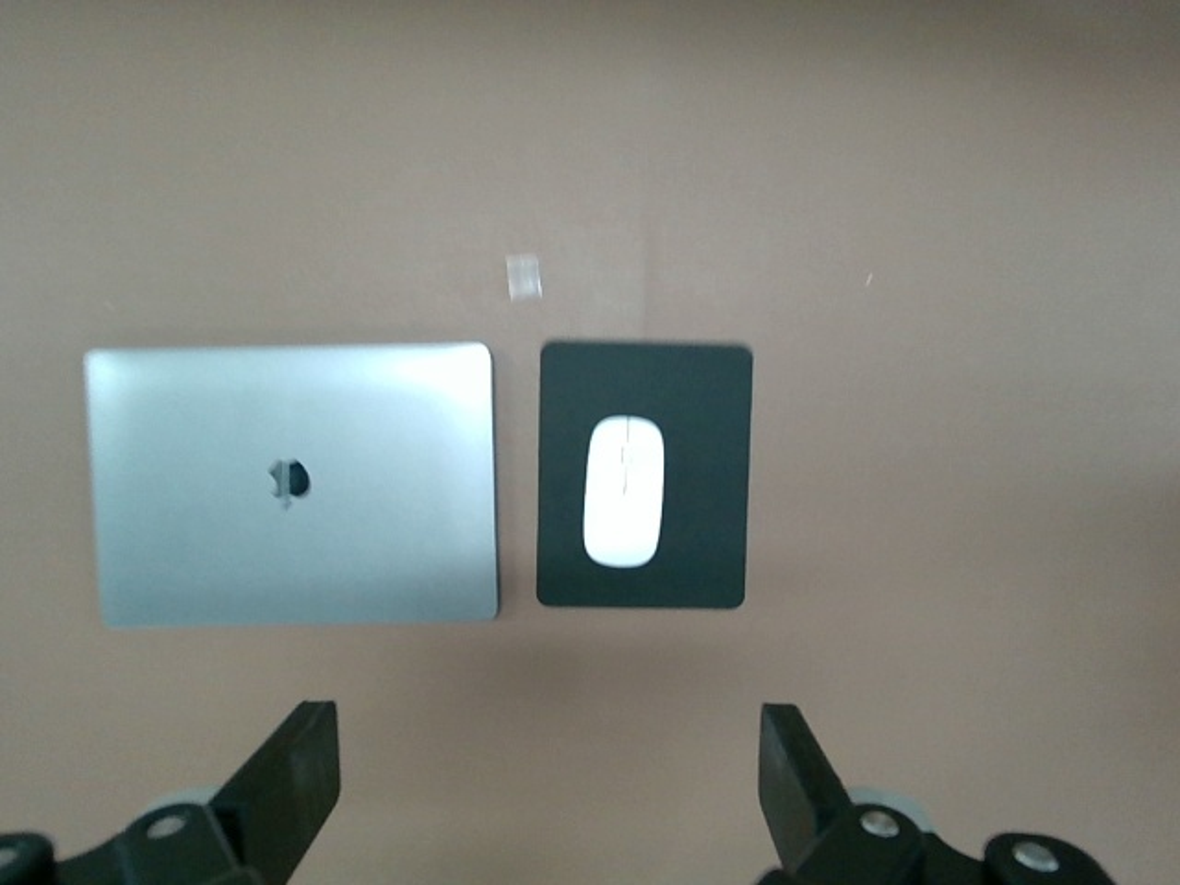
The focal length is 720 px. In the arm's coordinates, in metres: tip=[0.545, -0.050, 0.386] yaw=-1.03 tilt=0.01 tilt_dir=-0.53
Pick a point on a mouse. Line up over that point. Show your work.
Mouse: at (624, 456)
Spot straight below the gripper: (579, 488)
Error right in the picture ≈ 0.036 m
Error up in the picture ≈ 0.024 m
Picture right, in the arm's axes = (cos(yaw), sin(yaw)) = (cos(-1.03), sin(-1.03)) = (0.515, -0.857)
Picture up, in the arm's axes = (-sin(yaw), cos(yaw)) = (0.857, 0.515)
Move = error right × picture right + error up × picture up = 0.036 × (0.515, -0.857) + 0.024 × (0.857, 0.515) = (0.039, -0.018) m
Target = tip + move = (0.545, -0.050) + (0.039, -0.018) = (0.584, -0.068) m
Length of the move = √(0.039² + (-0.018)²) = 0.043 m
Lined up to begin with (within 0.02 m)? 0.043 ≥ 0.02, so no
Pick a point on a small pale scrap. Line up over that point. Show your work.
Small pale scrap: at (522, 266)
Spot straight below the gripper: (579, 488)
Error right in the picture ≈ -0.039 m
Error up in the picture ≈ 0.170 m
Picture right, in the arm's axes = (cos(yaw), sin(yaw)) = (cos(-1.03), sin(-1.03)) = (0.515, -0.857)
Picture up, in the arm's axes = (-sin(yaw), cos(yaw)) = (0.857, 0.515)
Move = error right × picture right + error up × picture up = -0.039 × (0.515, -0.857) + 0.170 × (0.857, 0.515) = (0.126, 0.121) m
Target = tip + move = (0.545, -0.050) + (0.126, 0.121) = (0.671, 0.071) m
Length of the move = √(0.126² + 0.121²) = 0.175 m
Lined up to begin with (within 0.02 m)? 0.175 ≥ 0.02, so no
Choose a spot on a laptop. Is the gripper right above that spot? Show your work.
Laptop: at (277, 483)
Spot straight below the gripper: (579, 488)
Error right in the picture ≈ -0.230 m
Error up in the picture ≈ 0.010 m
Picture right, in the arm's axes = (cos(yaw), sin(yaw)) = (cos(-1.03), sin(-1.03)) = (0.515, -0.857)
Picture up, in the arm's axes = (-sin(yaw), cos(yaw)) = (0.857, 0.515)
Move = error right × picture right + error up × picture up = -0.230 × (0.515, -0.857) + 0.010 × (0.857, 0.515) = (-0.110, 0.202) m
Target = tip + move = (0.545, -0.050) + (-0.110, 0.202) = (0.435, 0.152) m
Length of the move = √((-0.110)² + 0.202²) = 0.230 m
Lined up (within 0.02 m)? 0.230 ≥ 0.02, so no
